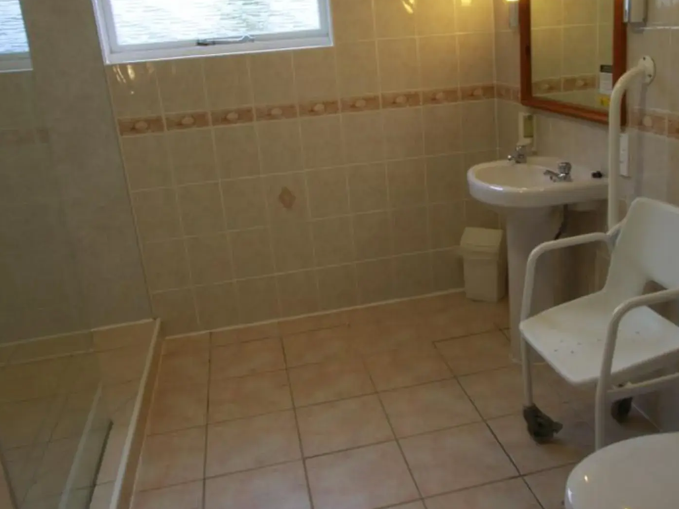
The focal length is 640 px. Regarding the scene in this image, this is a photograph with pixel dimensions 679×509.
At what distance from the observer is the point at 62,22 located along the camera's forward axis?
2753 millimetres

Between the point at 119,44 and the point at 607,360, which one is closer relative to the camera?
the point at 607,360

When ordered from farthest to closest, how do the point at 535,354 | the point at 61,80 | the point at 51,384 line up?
the point at 61,80 > the point at 535,354 > the point at 51,384

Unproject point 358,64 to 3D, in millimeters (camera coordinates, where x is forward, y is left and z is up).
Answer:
(2923, -99, 884)

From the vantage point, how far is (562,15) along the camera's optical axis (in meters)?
2.27

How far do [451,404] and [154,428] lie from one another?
112 cm

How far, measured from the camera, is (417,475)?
2.06 metres

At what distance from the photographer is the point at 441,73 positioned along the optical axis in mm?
2981

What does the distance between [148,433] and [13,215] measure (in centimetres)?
100

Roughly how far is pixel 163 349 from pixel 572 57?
7.30 feet

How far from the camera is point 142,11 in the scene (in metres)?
2.88

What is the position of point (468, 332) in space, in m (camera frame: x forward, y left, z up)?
(2.93, -0.61, -0.36)

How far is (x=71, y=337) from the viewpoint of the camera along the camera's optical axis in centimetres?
224

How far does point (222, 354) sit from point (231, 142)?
3.19ft

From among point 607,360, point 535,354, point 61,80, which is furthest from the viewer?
point 61,80

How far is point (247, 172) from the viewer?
9.94 ft

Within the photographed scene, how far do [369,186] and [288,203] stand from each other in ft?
1.31

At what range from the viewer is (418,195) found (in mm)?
3163

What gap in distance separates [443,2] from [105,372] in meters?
2.22

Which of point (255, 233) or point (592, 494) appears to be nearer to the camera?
point (592, 494)

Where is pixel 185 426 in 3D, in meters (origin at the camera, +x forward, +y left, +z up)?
(2.52, 0.56, -0.64)

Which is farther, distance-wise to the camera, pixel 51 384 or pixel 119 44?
pixel 119 44

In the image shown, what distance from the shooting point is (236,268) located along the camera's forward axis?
3180 mm
